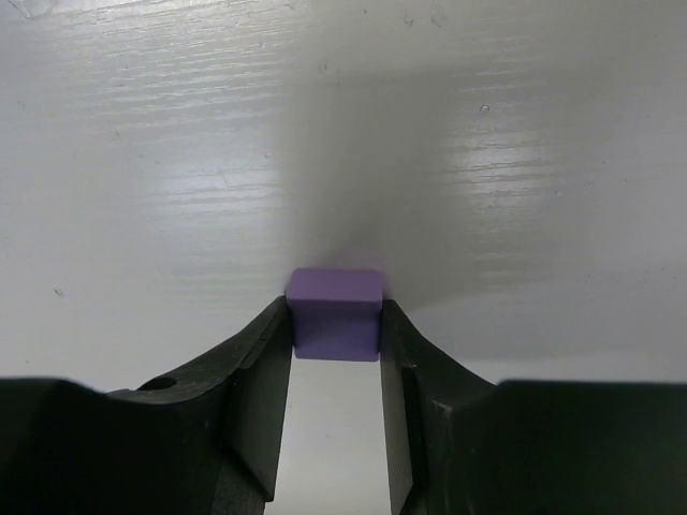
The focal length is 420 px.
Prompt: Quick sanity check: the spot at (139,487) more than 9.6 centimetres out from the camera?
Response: No

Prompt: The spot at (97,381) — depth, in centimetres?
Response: Around 18.2 centimetres

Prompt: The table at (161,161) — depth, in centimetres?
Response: Around 11.9 centimetres

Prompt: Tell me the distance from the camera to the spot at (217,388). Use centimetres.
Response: Around 7.0 centimetres

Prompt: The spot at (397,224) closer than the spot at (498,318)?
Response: Yes

